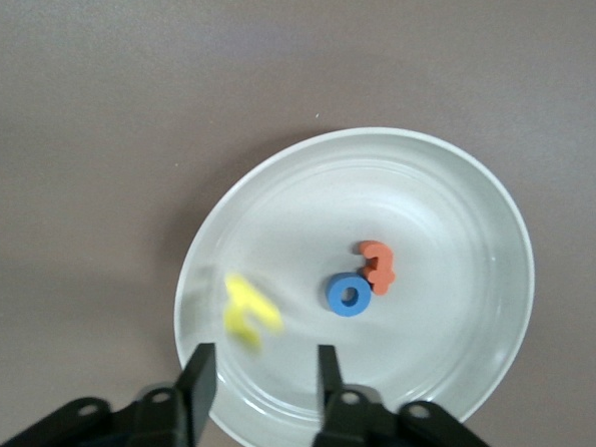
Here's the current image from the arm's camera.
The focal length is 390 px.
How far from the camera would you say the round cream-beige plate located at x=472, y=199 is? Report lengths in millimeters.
212
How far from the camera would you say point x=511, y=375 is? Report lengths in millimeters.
263
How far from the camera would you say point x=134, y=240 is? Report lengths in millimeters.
205
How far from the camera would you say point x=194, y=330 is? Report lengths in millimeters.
204
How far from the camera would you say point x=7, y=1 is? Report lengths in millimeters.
172
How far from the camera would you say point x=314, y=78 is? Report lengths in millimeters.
200
